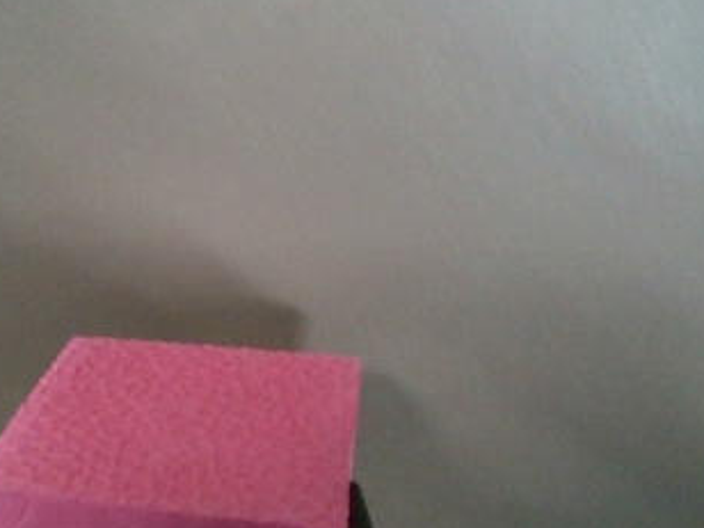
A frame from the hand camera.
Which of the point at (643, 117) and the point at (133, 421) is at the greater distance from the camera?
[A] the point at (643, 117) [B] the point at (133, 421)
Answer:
[A] the point at (643, 117)
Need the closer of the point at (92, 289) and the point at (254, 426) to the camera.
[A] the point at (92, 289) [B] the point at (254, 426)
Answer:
[B] the point at (254, 426)
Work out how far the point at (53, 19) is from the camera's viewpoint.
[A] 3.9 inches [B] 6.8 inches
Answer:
[B] 6.8 inches
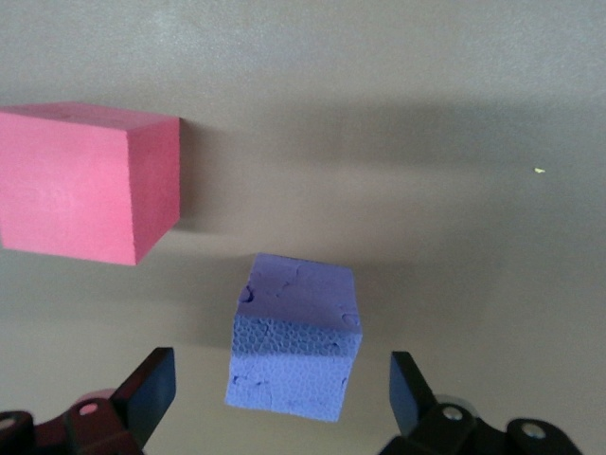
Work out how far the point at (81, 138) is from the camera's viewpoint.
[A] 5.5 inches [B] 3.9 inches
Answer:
[A] 5.5 inches
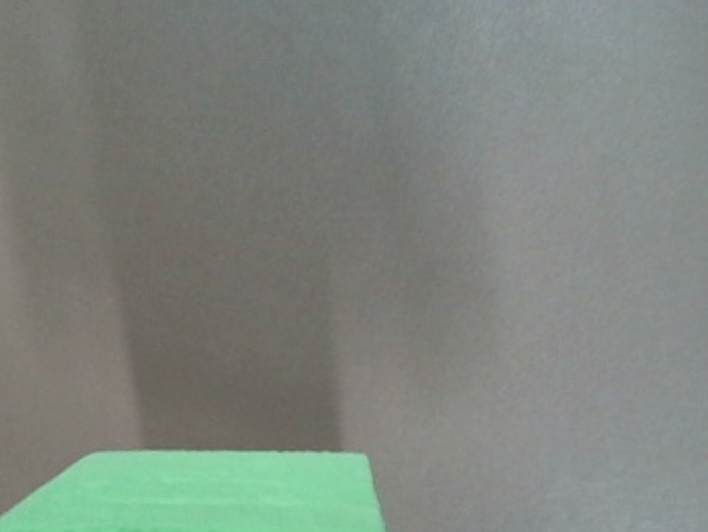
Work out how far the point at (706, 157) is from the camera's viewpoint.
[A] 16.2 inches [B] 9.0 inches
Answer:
[B] 9.0 inches
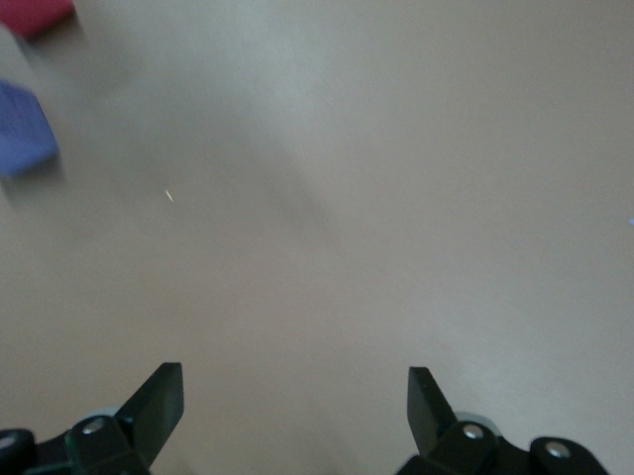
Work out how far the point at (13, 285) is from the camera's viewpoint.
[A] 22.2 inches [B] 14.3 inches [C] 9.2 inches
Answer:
[B] 14.3 inches
